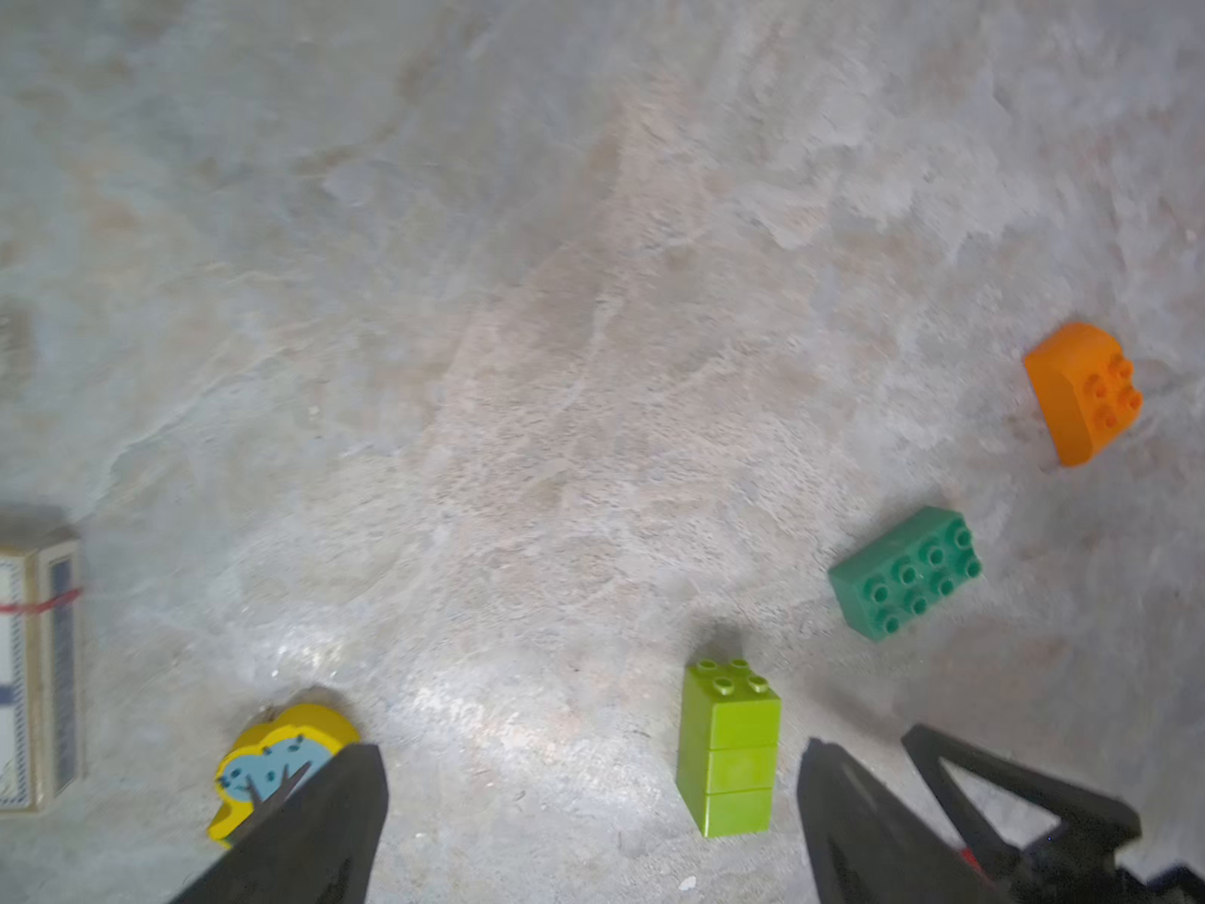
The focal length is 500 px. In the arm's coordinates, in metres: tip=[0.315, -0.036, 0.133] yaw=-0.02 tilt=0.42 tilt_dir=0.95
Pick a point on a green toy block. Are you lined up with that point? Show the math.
Green toy block: pixel (919, 563)
Going straight down, the gripper lands at: (527, 570)
Gap right in the picture ≈ 0.180 m
Gap up in the picture ≈ -0.005 m
Picture right, in the arm's axes = (cos(yaw), sin(yaw)) = (cos(-0.02), sin(-0.02)) = (1.000, -0.020)
Picture up, in the arm's axes = (-sin(yaw), cos(yaw)) = (0.020, 1.000)
Move = gap right × picture right + gap up × picture up = 0.180 × (1.000, -0.020) + (-0.005) × (0.020, 1.000) = (0.180, -0.009) m
New position = tip + move = (0.315, -0.036) + (0.180, -0.009) = (0.495, -0.045) m
Length of the move = √(0.180² + (-0.009)²) = 0.180 m
Lined up (within 0.02 m)? 0.180 ≥ 0.02, so no
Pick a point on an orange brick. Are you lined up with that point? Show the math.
Orange brick: pixel (1079, 371)
Going straight down, the gripper lands at: (527, 570)
Gap right in the picture ≈ 0.263 m
Gap up in the picture ≈ 0.077 m
Picture right, in the arm's axes = (cos(yaw), sin(yaw)) = (cos(-0.02), sin(-0.02)) = (1.000, -0.020)
Picture up, in the arm's axes = (-sin(yaw), cos(yaw)) = (0.020, 1.000)
Move = gap right × picture right + gap up × picture up = 0.263 × (1.000, -0.020) + 0.077 × (0.020, 1.000) = (0.265, 0.072) m
New position = tip + move = (0.315, -0.036) + (0.265, 0.072) = (0.580, 0.036) m
Length of the move = √(0.265² + 0.072²) = 0.275 m
Lined up (within 0.02 m)? 0.275 ≥ 0.02, so no
